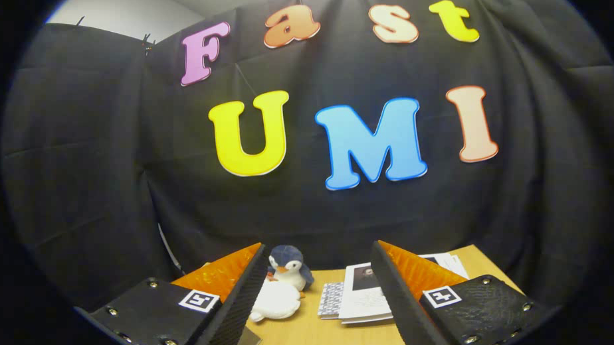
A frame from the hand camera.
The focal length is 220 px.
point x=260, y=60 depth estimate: 29.0in.
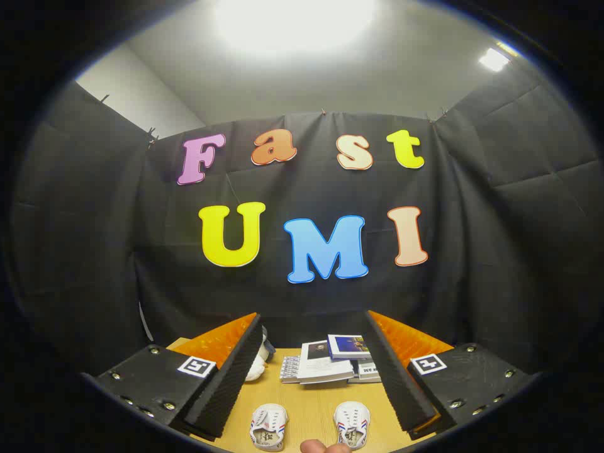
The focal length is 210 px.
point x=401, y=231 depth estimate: 33.7in.
